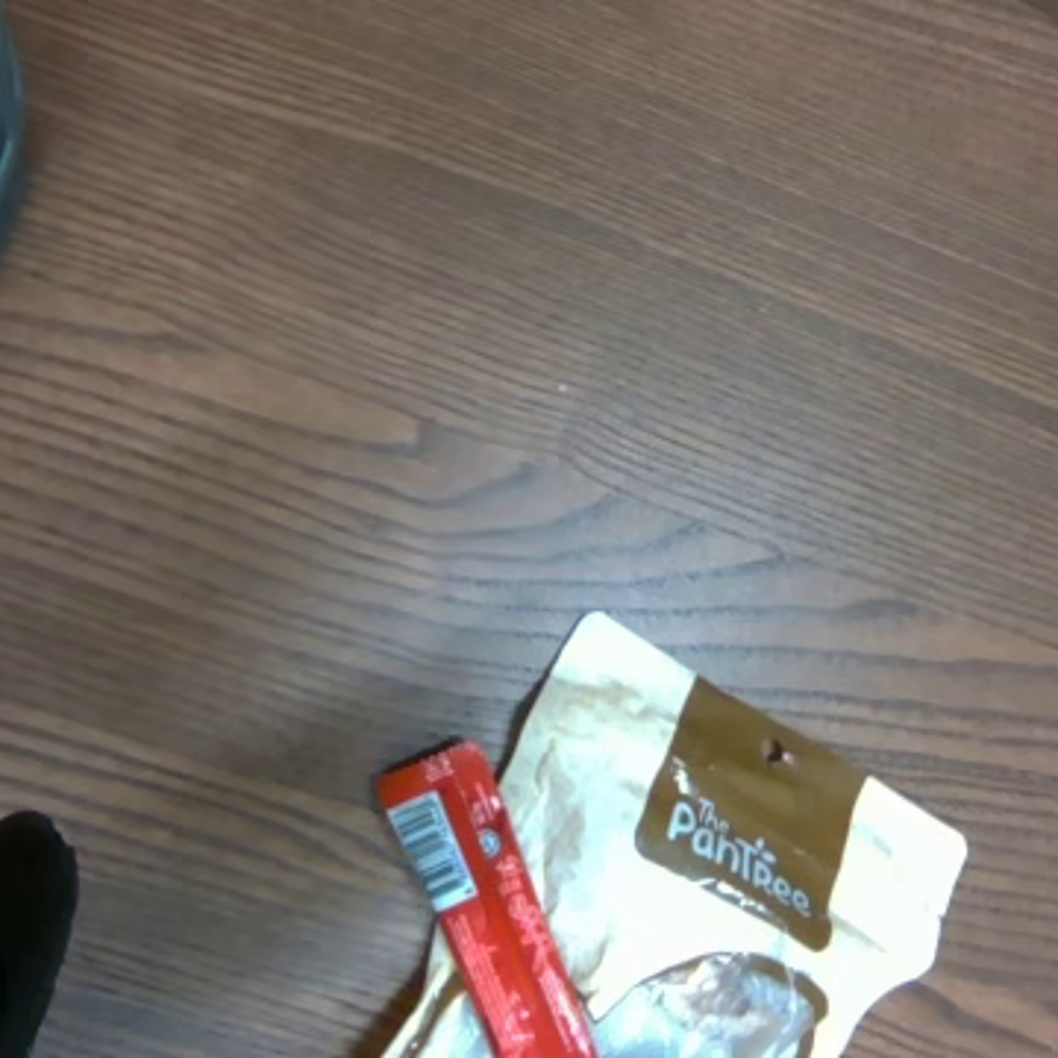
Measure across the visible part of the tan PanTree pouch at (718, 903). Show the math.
Physical size ≈ 13.7 cm
Endpoints: (507, 776), (874, 998)
Apparent size = √((874 - 507)² + (998 - 776)²) = 429 px
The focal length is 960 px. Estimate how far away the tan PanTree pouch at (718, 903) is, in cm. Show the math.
Depth = focal length × physical size / apparent size = 960 × 13.7 / 429 = 30.7 cm
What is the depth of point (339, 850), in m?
0.289
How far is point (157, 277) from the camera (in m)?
0.300
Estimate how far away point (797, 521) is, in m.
0.335
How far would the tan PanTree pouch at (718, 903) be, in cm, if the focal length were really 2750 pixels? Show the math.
Depth = focal length × physical size / apparent size = 2750 × 13.7 / 429 = 87.8 cm
